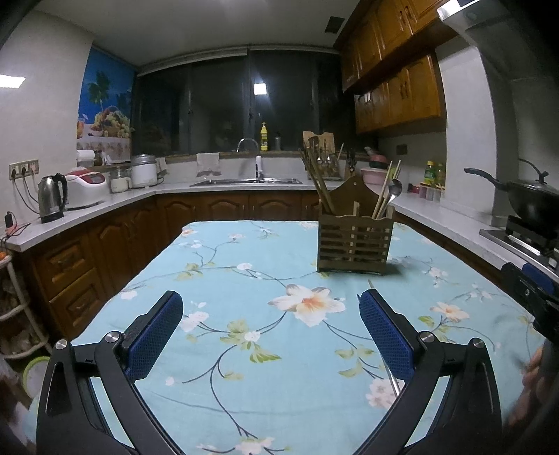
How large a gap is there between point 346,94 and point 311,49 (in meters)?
0.631

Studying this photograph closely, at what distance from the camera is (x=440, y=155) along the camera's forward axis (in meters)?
1.032

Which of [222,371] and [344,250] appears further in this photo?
[344,250]

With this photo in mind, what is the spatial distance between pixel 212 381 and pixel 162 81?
2.696m

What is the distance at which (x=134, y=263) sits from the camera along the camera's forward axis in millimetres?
1189

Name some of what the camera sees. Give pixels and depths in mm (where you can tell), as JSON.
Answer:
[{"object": "metal chopstick", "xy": [391, 377]}, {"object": "rice cooker", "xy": [86, 191], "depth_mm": 856}, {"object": "kettle", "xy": [53, 197]}]

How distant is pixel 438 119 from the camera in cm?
74.7

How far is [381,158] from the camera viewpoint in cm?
162.5

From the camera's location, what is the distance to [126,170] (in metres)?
1.533

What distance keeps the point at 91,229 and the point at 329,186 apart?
1.469 metres

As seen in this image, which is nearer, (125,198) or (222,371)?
(222,371)

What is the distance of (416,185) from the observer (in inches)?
52.99

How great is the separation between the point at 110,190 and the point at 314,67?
2309mm

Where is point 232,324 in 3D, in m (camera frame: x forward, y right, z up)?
(0.273, -0.051, -0.129)

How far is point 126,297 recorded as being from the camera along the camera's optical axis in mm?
304

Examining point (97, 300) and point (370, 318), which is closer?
point (370, 318)

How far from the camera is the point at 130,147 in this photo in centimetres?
193.0

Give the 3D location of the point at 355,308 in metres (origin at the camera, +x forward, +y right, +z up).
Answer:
(0.296, 0.133, -0.120)
